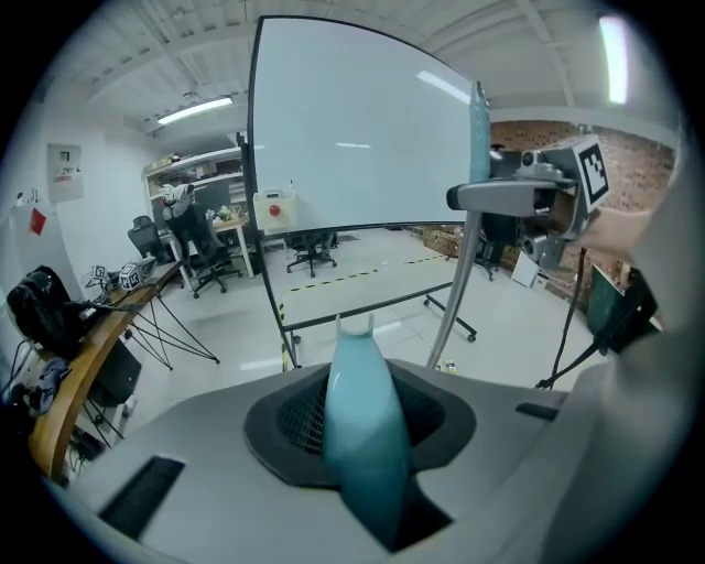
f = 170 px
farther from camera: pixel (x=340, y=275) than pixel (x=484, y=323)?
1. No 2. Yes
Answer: 2. Yes
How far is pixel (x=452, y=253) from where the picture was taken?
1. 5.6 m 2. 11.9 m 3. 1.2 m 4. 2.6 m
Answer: 4. 2.6 m
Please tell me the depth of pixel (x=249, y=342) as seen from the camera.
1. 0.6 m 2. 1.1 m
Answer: 2. 1.1 m
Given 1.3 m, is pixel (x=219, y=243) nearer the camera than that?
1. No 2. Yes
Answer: 1. No
